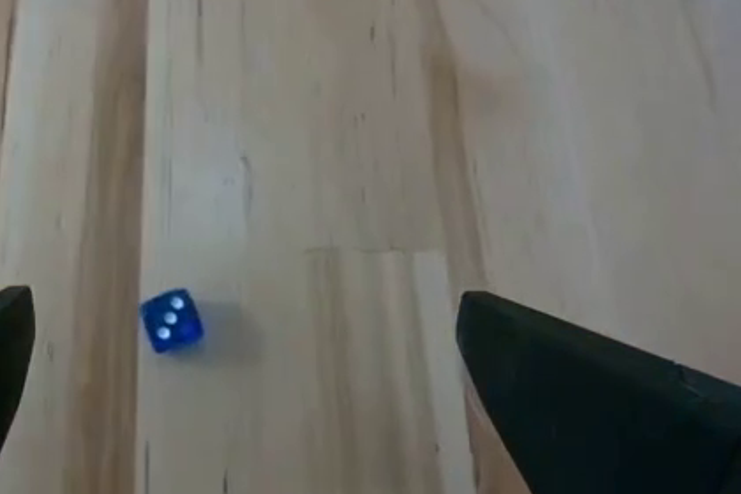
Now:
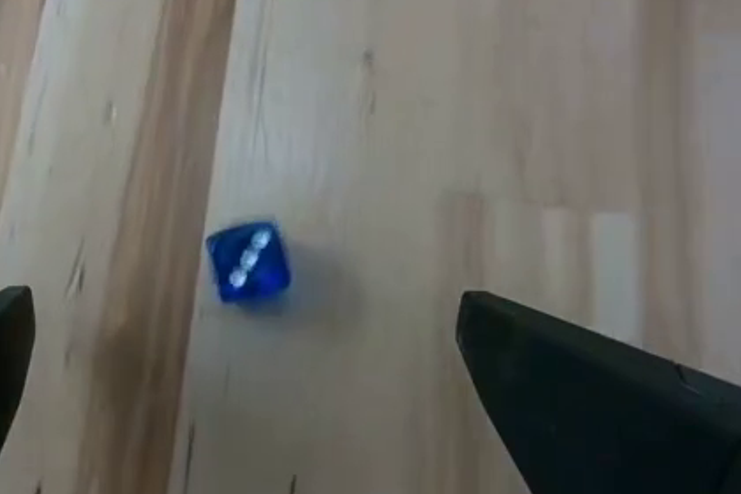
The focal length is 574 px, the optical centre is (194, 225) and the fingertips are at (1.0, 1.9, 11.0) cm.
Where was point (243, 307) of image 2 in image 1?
[172, 356]
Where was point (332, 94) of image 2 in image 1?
[222, 187]
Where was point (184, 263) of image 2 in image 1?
[126, 329]
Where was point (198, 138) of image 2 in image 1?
[127, 232]
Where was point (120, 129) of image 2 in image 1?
[69, 232]
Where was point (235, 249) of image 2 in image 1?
[160, 311]
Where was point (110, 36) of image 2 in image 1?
[54, 164]
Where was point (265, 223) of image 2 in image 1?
[181, 289]
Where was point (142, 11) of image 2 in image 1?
[76, 143]
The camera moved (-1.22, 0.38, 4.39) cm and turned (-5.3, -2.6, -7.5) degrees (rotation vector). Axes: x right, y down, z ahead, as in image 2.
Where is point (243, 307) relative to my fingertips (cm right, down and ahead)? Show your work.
Same point in image 1: (172, 356)
Lens distortion: small
Without the rotation = (172, 356) rotated by (5.3, 2.6, 7.5) degrees = (185, 299)
Shift in x = 185 - 243 = -58 px
Pixels from centre = 185 - 194 = -9 px
Depth = (focal length * move right - pixels from centre * move ahead) / shift = (574 * (-1.22) - (-9) * 4.39) / (-58) = (-700.28 - (-39.51)) / (-58) = -660.77 / (-58) = 11.4 cm
Right of the camera = (x - centre x) * depth / focal length = (243 - 194) * 11.4 / 574 = 1.0 cm
Down from the camera = (y - centre y) * depth / focal length = (307 - 225) * 11.4 / 574 = 1.6 cm
From the fingertips = (right, down, depth) - fingertips = (1.0, 1.6, 11.4) - (1.0, 1.9, 11.0) = (0.0, -0.3, 0.4) cm
If I closed now, would that point be between the fingertips? maybe
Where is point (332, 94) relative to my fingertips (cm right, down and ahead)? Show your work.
Same point in image 1: (222, 187)
Lens distortion: small
Without the rotation = (222, 187) rotated by (5.3, 2.6, 7.5) degrees = (257, 139)
Shift in x = 257 - 332 = -75 px
Pixels from centre = 257 - 194 = 63 px
Depth = (focal length * move right - pixels from centre * move ahead) / shift = (574 * (-1.22) - 63 * 4.39) / (-75) = (-700.28 - 276.57) / (-75) = -976.85 / (-75) = 13.0 cm
Right of the camera = (x - centre x) * depth / focal length = (332 - 194) * 13.0 / 574 = 3.1 cm
Down from the camera = (y - centre y) * depth / focal length = (94 - 225) * 13.0 / 574 = -3.0 cm
From the fingertips = (right, down, depth) - fingertips = (3.1, -3.0, 13.0) - (1.0, 1.9, 11.0) = (2.1, -4.9, 2.0) cm
If I closed now, would that point be between the fingertips? no
